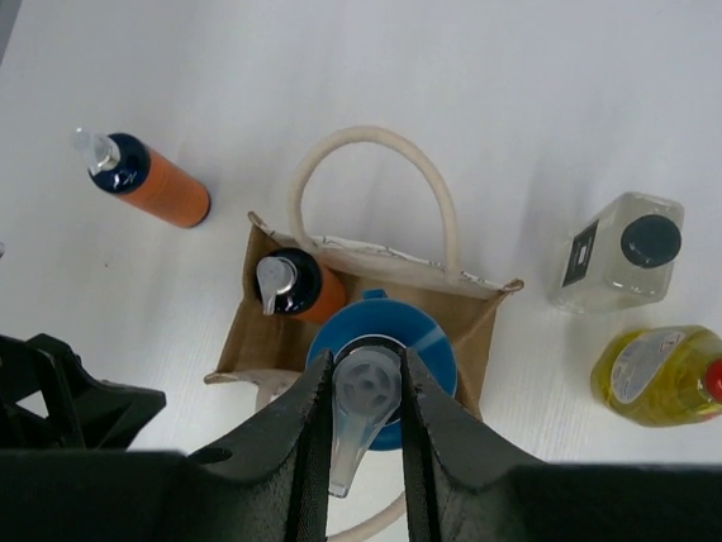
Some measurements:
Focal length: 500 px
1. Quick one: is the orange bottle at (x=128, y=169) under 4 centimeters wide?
No.
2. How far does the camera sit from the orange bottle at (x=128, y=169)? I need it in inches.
16.7 inches.
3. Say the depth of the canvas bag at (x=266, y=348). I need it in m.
0.460 meters.
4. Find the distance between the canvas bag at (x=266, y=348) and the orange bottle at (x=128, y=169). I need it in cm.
19.7 centimeters.
